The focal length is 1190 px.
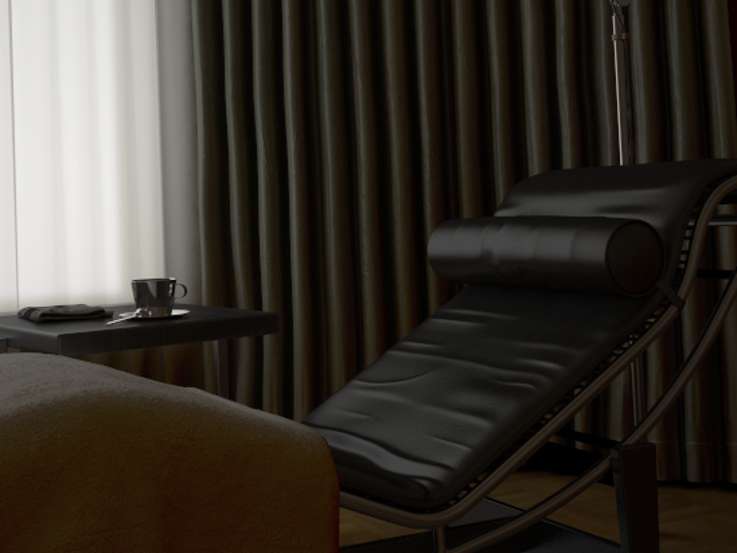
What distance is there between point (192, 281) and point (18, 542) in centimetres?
209

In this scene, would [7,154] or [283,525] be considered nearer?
[283,525]

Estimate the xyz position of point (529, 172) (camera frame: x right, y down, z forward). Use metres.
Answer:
(0.44, -0.28, 3.24)

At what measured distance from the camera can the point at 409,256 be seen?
10.8 ft

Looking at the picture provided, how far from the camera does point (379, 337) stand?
10.8ft

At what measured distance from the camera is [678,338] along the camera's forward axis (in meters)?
3.13

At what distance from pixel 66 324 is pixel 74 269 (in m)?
1.00

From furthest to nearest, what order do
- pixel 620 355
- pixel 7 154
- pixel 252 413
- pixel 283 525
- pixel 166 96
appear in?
1. pixel 166 96
2. pixel 7 154
3. pixel 620 355
4. pixel 252 413
5. pixel 283 525

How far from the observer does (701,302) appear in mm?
3042

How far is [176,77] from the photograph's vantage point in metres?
3.49

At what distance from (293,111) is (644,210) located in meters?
1.43

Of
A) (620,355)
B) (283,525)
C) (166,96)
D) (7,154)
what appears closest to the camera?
(283,525)

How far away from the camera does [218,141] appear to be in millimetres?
3444

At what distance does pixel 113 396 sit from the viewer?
1575 mm

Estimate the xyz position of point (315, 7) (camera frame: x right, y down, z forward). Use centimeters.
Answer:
(-15, -76, 332)

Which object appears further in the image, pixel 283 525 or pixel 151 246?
pixel 151 246

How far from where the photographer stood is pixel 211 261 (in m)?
3.46

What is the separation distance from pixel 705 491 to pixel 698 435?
0.45ft

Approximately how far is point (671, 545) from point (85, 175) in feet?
6.06

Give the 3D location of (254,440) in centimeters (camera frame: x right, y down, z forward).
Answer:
(-16, 22, 165)

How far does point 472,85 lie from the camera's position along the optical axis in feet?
10.6

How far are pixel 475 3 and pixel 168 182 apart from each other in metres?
1.03

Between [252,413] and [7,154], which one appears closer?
[252,413]
